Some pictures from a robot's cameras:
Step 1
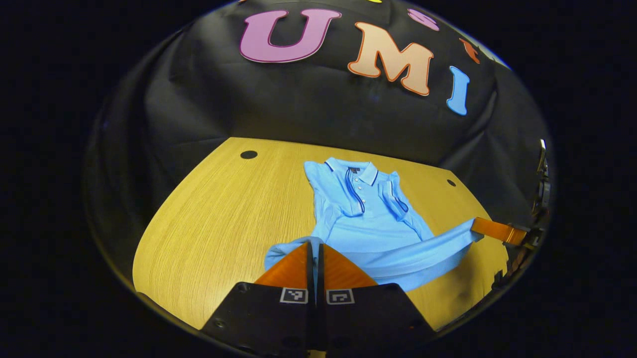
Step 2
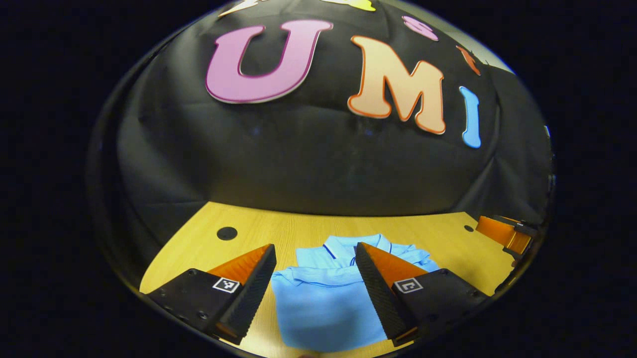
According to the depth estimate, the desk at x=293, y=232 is 367 mm from the camera.
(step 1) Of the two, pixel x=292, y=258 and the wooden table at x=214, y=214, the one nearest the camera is pixel x=292, y=258.
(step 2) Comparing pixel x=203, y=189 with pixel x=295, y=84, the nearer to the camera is pixel x=295, y=84.
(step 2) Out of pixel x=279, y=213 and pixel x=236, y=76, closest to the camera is pixel x=236, y=76.
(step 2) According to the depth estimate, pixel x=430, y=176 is 417 mm from the camera.
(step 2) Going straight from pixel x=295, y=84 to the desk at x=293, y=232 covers 391 mm.
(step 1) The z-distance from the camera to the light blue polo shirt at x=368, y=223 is 291 mm.
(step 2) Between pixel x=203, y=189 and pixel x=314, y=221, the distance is 351 mm.
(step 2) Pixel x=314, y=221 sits 422 mm from the camera.
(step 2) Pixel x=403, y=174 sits 407 mm from the camera.
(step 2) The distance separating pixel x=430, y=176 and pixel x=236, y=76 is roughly 631 mm.
